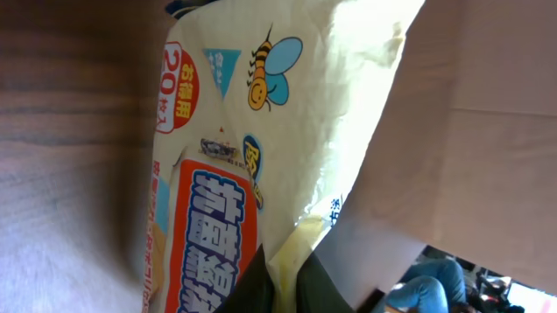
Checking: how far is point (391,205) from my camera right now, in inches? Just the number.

21.6

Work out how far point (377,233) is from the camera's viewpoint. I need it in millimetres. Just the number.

523

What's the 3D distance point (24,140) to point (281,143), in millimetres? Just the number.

147

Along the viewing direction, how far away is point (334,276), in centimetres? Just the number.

42.9

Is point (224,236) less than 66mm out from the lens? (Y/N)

N

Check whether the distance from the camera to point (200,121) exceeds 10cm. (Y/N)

Y

